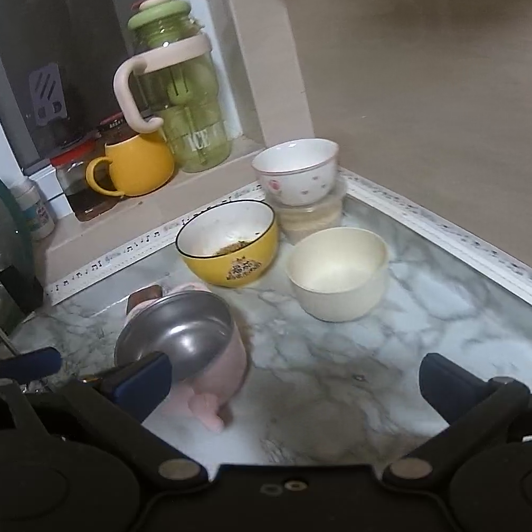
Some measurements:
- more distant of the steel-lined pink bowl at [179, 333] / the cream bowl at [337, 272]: the cream bowl
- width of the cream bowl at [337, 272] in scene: 11.1 cm
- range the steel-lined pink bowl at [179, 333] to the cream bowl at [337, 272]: 20.2 cm
